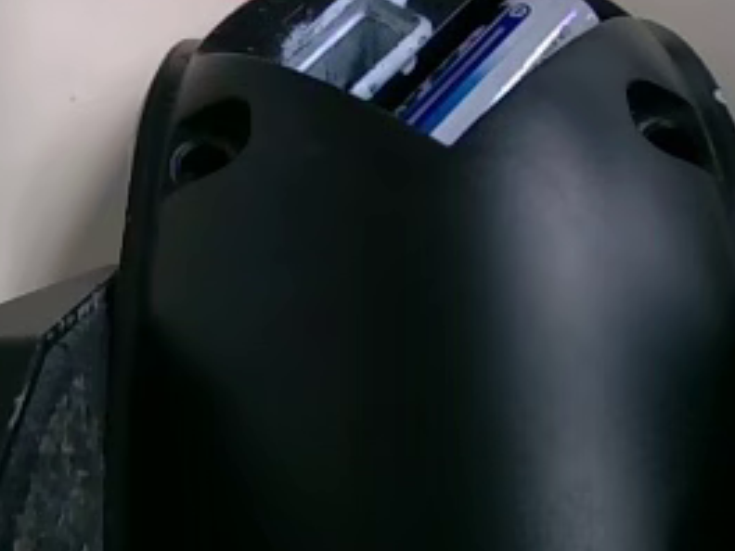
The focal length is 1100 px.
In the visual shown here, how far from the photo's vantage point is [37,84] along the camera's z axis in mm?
125

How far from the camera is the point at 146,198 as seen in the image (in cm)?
9.5

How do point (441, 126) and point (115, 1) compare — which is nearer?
point (441, 126)

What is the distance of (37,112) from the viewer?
12.3 centimetres

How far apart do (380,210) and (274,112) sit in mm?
15

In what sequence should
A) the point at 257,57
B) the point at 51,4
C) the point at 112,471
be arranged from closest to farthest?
the point at 112,471, the point at 257,57, the point at 51,4

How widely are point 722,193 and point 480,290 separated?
0.083 feet

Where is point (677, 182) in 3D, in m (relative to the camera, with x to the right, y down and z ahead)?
(0.026, -0.008, 0.091)

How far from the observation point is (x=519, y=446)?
0.078m

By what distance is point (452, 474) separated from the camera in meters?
0.077

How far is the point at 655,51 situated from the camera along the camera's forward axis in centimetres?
10.3

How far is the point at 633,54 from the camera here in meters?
0.101

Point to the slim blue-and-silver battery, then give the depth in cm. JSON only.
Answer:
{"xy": [491, 59], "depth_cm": 10.0}

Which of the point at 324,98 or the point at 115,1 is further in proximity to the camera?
the point at 115,1

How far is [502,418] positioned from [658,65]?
0.041 m

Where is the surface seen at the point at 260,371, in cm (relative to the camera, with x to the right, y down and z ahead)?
(-0.8, 0.7, 8.1)

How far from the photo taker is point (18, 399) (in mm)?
68

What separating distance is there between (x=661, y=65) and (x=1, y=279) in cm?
6.9
